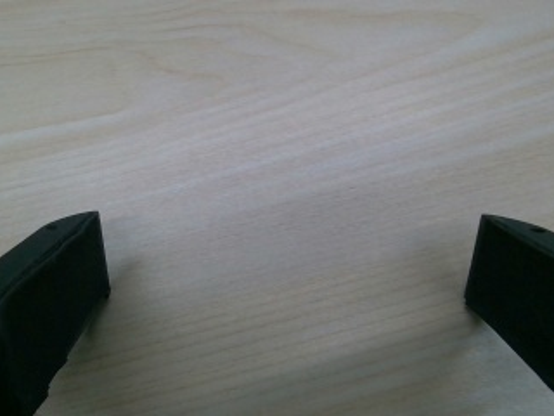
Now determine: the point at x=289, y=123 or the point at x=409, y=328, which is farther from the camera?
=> the point at x=289, y=123
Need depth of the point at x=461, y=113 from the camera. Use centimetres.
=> around 12.6 cm
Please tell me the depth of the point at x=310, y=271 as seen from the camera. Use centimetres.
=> around 10.4 cm
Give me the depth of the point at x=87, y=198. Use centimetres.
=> around 10.8 cm
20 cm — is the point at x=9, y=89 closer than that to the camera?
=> yep
